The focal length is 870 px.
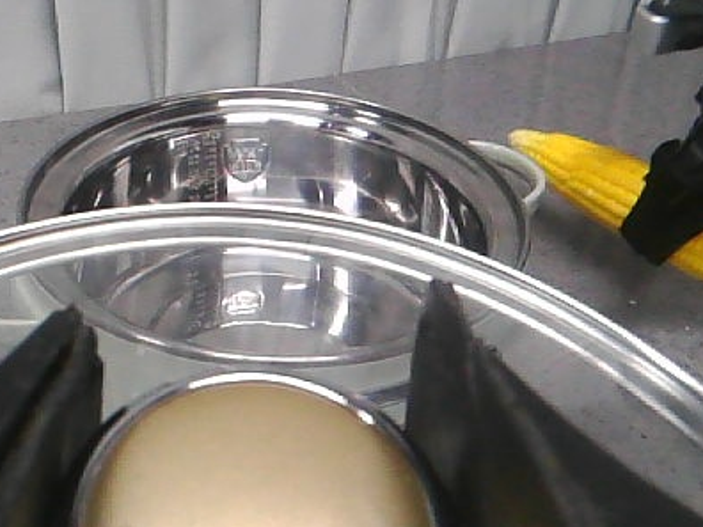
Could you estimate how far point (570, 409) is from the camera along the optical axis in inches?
18.93

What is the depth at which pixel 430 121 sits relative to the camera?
80.1 centimetres

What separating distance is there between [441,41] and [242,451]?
2.847ft

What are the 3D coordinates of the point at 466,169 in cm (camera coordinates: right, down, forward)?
(5.9, -4.9, 45.2)

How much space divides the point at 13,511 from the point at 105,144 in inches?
15.00

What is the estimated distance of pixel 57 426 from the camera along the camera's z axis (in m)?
0.096

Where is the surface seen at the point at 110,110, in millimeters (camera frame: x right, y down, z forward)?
(-217, -137, 765)

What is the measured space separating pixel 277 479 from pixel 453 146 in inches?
15.01

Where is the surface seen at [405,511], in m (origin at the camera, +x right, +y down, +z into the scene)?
(0.006, 0.026, 0.097)

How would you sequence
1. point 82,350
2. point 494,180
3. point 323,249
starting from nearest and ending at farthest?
point 82,350, point 323,249, point 494,180

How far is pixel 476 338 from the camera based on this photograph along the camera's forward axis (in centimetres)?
11.5

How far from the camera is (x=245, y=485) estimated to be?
96 millimetres

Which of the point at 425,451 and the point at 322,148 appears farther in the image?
the point at 322,148

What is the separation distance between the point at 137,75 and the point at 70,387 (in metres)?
0.705

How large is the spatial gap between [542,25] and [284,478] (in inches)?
37.45

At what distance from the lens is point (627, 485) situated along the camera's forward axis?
83mm

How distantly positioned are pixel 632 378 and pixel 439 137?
295mm

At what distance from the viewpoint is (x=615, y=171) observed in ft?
1.935

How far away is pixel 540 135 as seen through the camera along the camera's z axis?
2.126ft

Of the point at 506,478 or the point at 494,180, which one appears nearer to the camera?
the point at 506,478

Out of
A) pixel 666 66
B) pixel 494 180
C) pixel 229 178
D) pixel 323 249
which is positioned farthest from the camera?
pixel 666 66

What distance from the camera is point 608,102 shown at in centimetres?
86.5

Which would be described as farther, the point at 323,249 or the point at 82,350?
the point at 323,249
